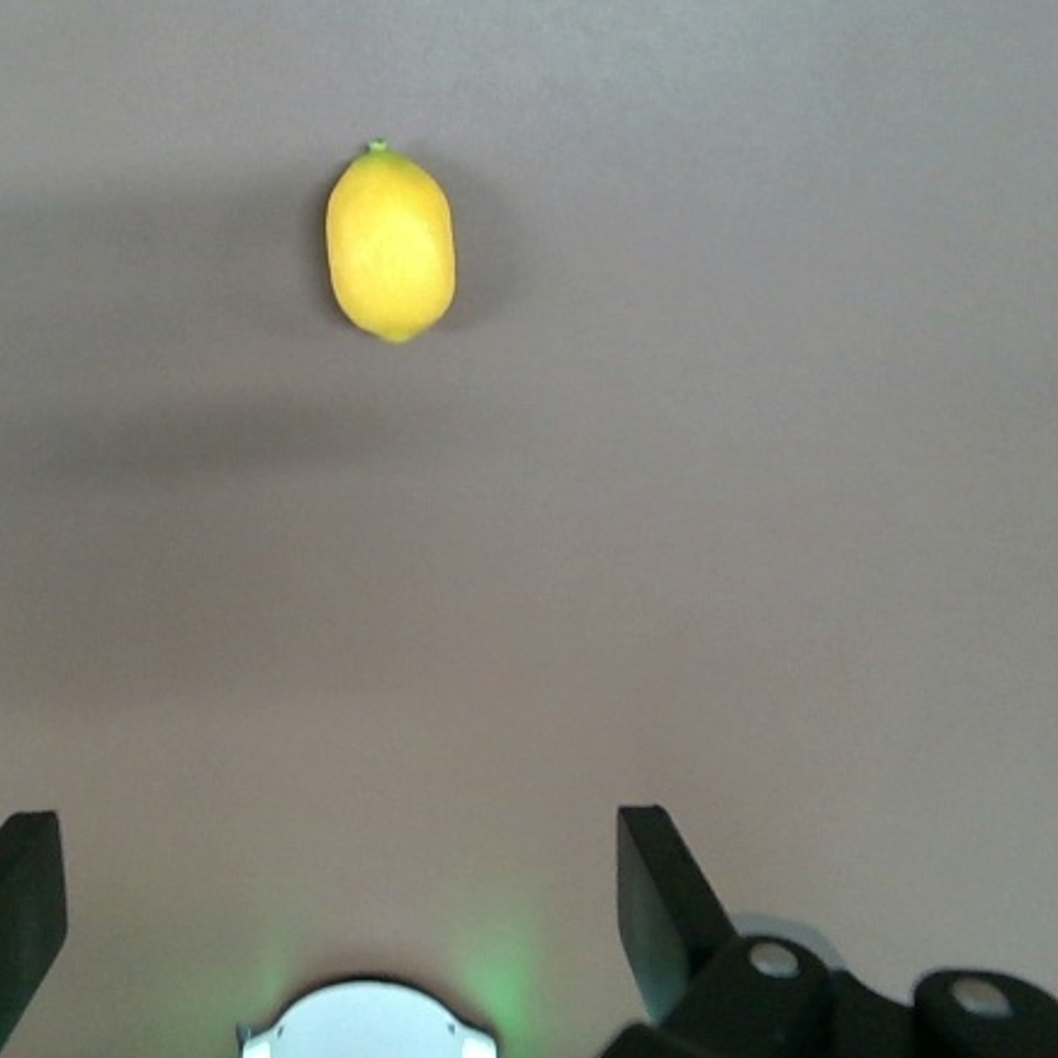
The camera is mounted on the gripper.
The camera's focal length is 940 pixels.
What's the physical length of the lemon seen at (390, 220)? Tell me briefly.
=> 3.5 in or so.
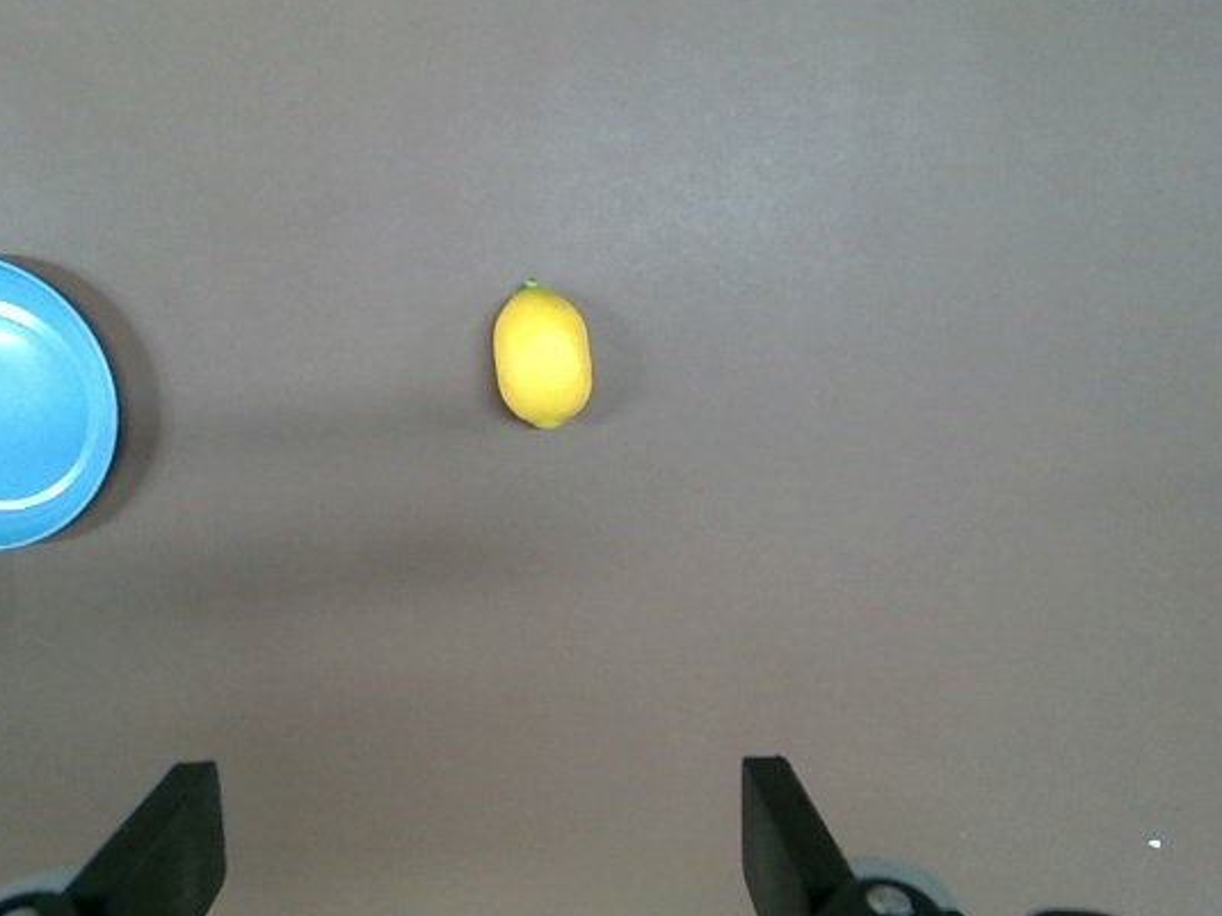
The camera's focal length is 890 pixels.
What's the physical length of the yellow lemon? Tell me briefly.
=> 3.4 in or so.
